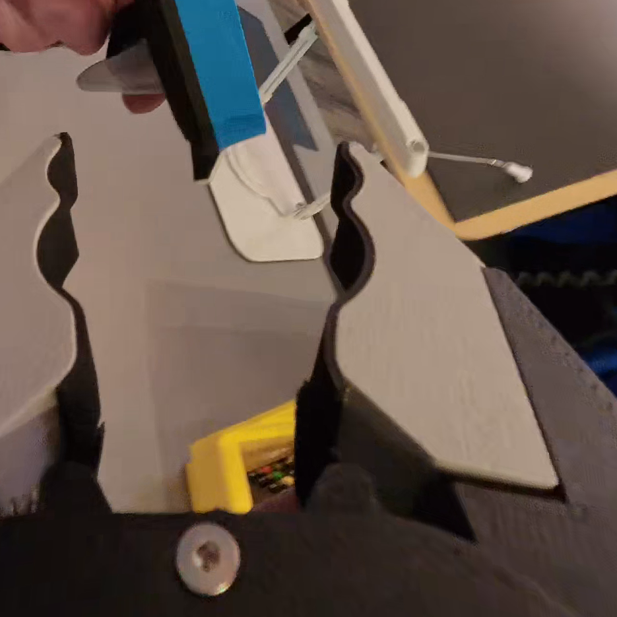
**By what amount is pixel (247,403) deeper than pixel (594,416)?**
~34.2 centimetres.

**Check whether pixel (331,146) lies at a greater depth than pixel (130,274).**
Yes.

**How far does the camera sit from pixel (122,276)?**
~35.8 centimetres.

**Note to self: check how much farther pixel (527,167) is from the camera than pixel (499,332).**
~36.4 centimetres.

